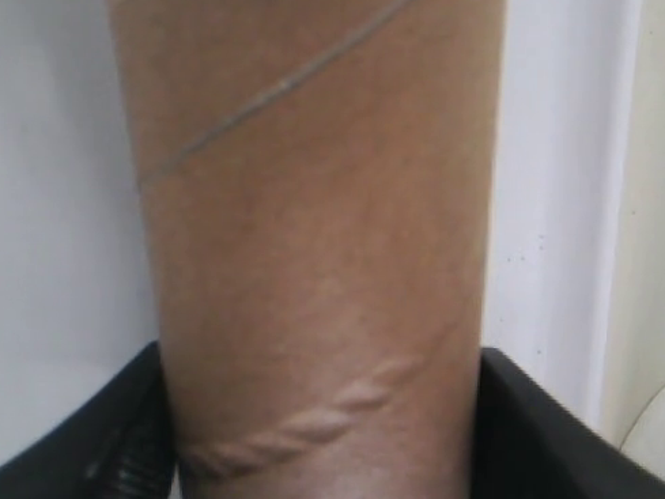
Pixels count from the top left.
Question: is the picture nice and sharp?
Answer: no, it's rather soft and blurry, especially up close.

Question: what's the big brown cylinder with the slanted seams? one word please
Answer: tube

Question: The spot at 3,189 or the spot at 400,104, farther from camera?
Answer: spot at 3,189

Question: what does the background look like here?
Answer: it's a plain, pale whitish surface with a few tiny dark specks and a cream strip along the right.

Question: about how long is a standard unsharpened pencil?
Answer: it's about 19 cm long, or roughly 7.5 inches.

